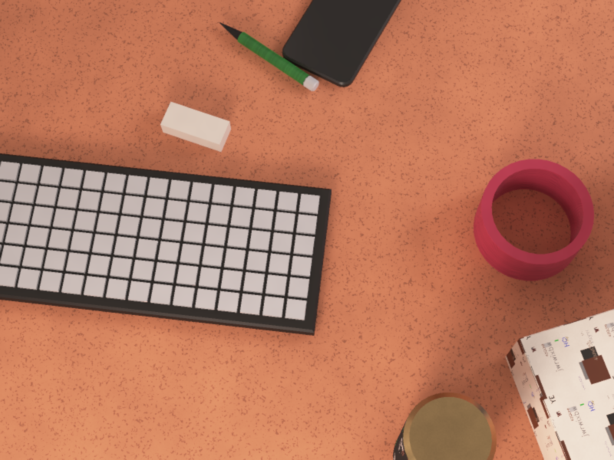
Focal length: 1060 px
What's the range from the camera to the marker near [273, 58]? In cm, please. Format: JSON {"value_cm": 97.3}
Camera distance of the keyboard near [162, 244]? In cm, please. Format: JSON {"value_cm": 90.8}
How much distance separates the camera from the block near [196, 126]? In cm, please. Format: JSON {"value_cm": 94.4}
